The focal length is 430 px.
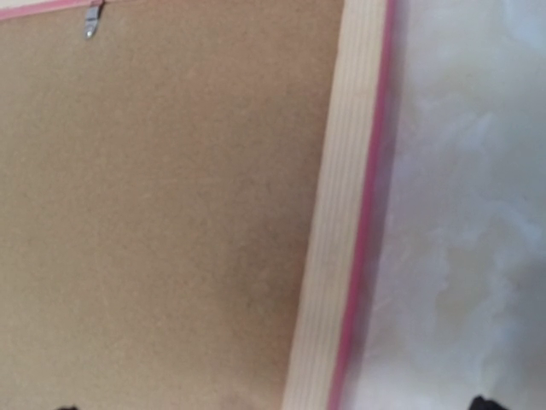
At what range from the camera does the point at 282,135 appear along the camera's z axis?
151mm

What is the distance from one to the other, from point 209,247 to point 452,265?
0.083m

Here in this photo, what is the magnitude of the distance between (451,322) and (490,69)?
0.276 ft

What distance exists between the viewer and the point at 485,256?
12.8 cm

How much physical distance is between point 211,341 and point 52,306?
0.256ft

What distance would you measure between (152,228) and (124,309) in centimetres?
3.4

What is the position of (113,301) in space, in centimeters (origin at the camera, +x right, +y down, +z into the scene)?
(-6.2, 3.8, 16.5)

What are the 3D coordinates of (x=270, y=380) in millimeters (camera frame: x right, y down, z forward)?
(1, 60, 143)

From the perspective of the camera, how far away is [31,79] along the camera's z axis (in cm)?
19.5

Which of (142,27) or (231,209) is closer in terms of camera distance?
(231,209)

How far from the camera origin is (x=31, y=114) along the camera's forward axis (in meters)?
0.192

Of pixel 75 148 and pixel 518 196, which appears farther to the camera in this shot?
pixel 75 148

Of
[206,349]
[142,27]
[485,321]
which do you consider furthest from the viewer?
[142,27]

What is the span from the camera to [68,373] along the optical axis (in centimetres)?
16.9

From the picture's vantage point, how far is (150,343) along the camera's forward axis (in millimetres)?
158

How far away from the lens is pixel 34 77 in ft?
0.637

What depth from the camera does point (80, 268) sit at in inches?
6.79

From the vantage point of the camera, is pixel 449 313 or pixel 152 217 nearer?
pixel 449 313

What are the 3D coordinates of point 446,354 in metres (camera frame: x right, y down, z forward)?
(0.056, 0.047, 0.128)

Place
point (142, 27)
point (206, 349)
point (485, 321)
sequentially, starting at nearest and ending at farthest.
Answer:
1. point (485, 321)
2. point (206, 349)
3. point (142, 27)

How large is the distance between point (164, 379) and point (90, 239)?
6.4 cm

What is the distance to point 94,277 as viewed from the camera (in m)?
0.170
